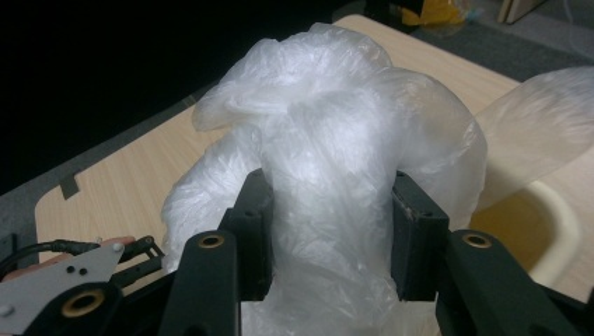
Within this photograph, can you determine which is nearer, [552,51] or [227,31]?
[227,31]

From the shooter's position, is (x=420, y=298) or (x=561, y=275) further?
(x=561, y=275)

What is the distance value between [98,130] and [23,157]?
25.4cm

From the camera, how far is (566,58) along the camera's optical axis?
1.208 metres

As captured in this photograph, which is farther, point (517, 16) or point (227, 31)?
point (517, 16)

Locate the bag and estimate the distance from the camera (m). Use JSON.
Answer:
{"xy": [329, 133], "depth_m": 0.094}

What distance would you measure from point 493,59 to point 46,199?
5.084ft

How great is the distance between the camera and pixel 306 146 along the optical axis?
0.094 meters

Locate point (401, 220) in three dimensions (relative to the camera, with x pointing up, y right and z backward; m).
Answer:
(-0.014, 0.028, -0.081)

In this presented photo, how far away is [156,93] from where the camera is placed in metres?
1.154

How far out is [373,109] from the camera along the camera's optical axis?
9.7 cm

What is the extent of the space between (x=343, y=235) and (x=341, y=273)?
11 millimetres

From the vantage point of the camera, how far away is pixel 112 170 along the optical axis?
436 millimetres

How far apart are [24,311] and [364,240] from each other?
0.669 feet

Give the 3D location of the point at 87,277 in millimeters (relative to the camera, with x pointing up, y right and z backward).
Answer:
(-72, -136, -197)

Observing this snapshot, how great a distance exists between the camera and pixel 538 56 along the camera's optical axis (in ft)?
4.075

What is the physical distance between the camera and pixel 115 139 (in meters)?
1.301

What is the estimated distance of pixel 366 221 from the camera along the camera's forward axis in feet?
0.287
